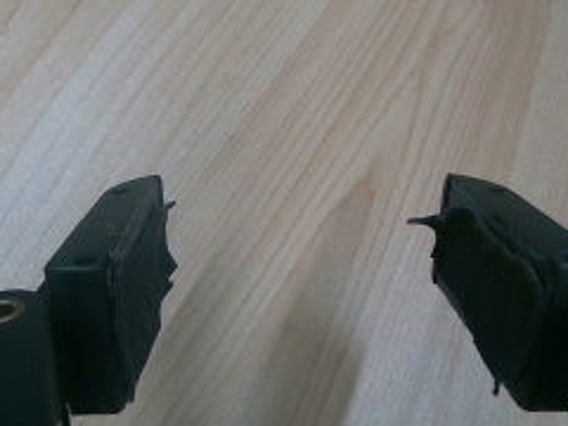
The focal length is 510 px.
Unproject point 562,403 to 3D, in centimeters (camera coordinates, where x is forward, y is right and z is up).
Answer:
(7.7, 4.2, -2.9)

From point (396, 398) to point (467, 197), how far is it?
5.0 centimetres

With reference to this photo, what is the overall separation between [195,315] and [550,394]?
70 millimetres

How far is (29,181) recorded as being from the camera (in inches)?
4.75

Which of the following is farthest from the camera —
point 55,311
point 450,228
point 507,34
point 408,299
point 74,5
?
point 507,34

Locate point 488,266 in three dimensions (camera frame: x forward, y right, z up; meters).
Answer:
(0.084, 0.033, -0.009)

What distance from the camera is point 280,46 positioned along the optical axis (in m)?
0.162

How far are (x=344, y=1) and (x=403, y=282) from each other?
0.104 meters

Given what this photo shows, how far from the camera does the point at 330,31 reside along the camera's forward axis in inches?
6.69

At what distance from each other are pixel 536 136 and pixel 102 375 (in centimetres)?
15.0

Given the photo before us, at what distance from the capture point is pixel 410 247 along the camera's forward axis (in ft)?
0.443

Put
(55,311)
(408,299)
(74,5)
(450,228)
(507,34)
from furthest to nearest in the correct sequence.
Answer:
(507,34) > (74,5) > (408,299) > (450,228) > (55,311)

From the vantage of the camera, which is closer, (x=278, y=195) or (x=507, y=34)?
(x=278, y=195)

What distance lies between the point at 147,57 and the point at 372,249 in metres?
0.084

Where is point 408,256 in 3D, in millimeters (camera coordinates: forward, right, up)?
(134, 32, -11)

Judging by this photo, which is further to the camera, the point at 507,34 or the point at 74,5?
the point at 507,34

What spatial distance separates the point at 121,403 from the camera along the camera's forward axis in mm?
76

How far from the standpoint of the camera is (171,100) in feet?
0.464

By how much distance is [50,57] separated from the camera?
0.140 metres

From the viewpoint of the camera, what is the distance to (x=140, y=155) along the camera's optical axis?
0.429ft

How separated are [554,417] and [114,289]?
0.108m

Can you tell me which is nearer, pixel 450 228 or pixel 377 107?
pixel 450 228

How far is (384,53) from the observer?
0.170 m
